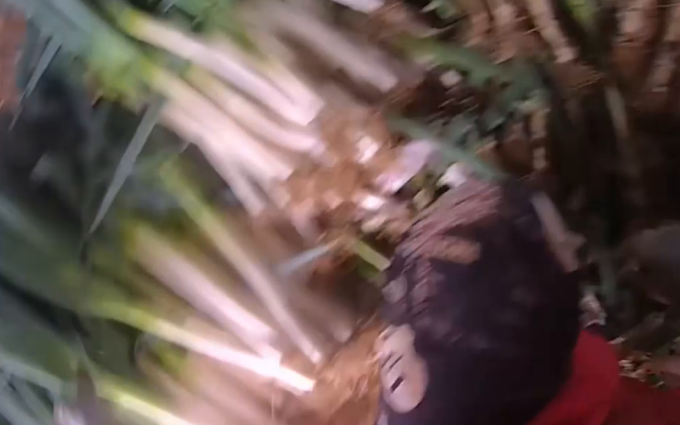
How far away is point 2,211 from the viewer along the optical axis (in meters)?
0.58

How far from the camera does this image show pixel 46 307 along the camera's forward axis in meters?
0.55

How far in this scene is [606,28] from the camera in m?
0.44

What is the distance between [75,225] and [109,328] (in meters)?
0.18

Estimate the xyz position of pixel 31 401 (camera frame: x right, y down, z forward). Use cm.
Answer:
(-52.7, 32.4, 52.9)

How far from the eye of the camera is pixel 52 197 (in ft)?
2.00

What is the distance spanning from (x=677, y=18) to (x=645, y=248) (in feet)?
0.94

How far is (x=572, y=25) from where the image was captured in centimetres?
45.9

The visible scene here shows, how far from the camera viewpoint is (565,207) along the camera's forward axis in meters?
0.55

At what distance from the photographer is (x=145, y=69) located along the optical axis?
602 mm

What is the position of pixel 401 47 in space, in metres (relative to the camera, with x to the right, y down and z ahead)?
(0.097, -0.260, 0.630)

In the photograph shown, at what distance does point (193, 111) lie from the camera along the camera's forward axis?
0.65 meters

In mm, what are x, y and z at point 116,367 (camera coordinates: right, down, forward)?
(-366, 254, 591)

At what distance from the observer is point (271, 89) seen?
0.59m
